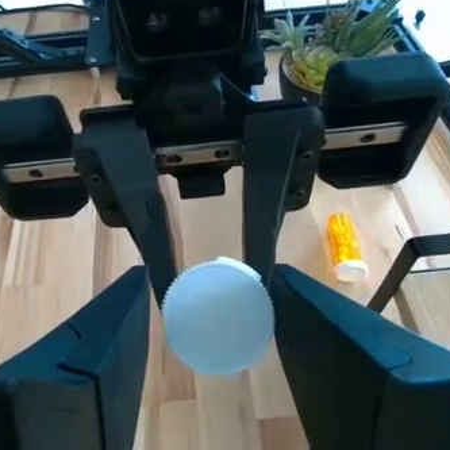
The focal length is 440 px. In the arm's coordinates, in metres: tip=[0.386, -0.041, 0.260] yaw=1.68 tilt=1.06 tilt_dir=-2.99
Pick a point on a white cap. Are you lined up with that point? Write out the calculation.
White cap: at (216, 318)
Going straight down, the gripper lands at: (216, 281)
Offset right in the picture ~ -0.001 m
Offset up in the picture ~ -0.011 m
Picture right, in the arm's axes = (cos(yaw), sin(yaw)) = (cos(1.68), sin(1.68)) = (-0.109, 0.994)
Picture up, in the arm's axes = (-sin(yaw), cos(yaw)) = (-0.994, -0.109)
Move = offset right * picture right + offset up * picture up = -0.001 * (-0.109, 0.994) + (-0.011) * (-0.994, -0.109) = (0.011, 0.000) m
Goal = tip + move = (0.386, -0.041) + (0.011, 0.000) = (0.397, -0.041) m
Distance to move = sqrt(0.011**2 + 0.000**2) = 0.011 m
Lined up (within 0.02 m)? 0.011 < 0.02, so yes
